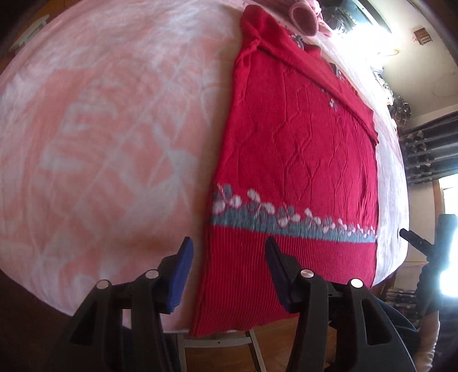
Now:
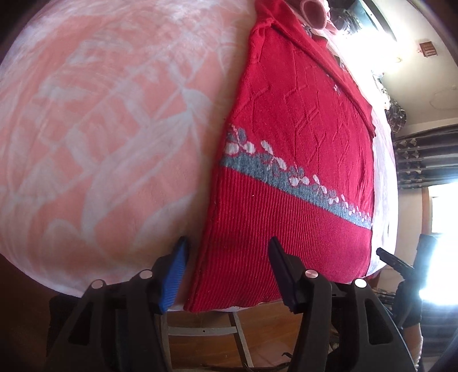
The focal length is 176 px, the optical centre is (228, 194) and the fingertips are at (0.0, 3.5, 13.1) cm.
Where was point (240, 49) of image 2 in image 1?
[224, 88]
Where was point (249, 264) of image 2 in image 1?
[242, 299]
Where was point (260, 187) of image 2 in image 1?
[248, 235]
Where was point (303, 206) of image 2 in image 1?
[293, 242]
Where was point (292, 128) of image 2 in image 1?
[282, 167]
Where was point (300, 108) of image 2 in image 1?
[290, 141]
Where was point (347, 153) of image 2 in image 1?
[345, 173]
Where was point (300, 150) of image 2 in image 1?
[291, 188]
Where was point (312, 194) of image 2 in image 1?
[304, 229]
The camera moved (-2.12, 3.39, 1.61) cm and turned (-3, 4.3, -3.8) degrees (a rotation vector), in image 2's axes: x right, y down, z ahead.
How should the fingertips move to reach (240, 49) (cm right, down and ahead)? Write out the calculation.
In image 1: (224, 88)
Lens distortion: too large to triangulate
Estimated depth ≈ 13.9 cm
Right of the camera ≈ 1.3 cm
Down from the camera ≈ -15.5 cm
From the fingertips = (right, down, depth) - fingertips = (1.3, -15.5, 13.9) - (0.0, 3.5, 13.1) = (1.3, -19.0, 0.8) cm
If I closed now, would that point be between the fingertips? no
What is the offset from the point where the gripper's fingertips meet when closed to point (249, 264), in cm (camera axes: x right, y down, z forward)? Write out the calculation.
In image 1: (242, 299)
Lens distortion: noticeable, but triangulation still works here
With the camera's turn undone = (242, 299) rotated by (3, -4.3, 3.8) degrees = (222, 287)
Parallax in x = 222 - 249 = -27 px
Pixels from centre = 222 - 228 = -6 px
Depth = (focal length · move right - pixels from centre · move ahead) / parallax = (176 · (-2.12) - (-6) · 1.61) / (-27) = (-373.12 - (-9.66)) / (-27) = -363.46 / (-27) = 13.5 cm
Right of the camera ≈ 1.7 cm
Down from the camera ≈ 5.7 cm
From the fingertips = (right, down, depth) - fingertips = (1.7, 5.7, 13.5) - (0.0, 3.5, 13.1) = (1.7, 2.2, 0.4) cm
If I closed now, would that point be between the fingertips? no
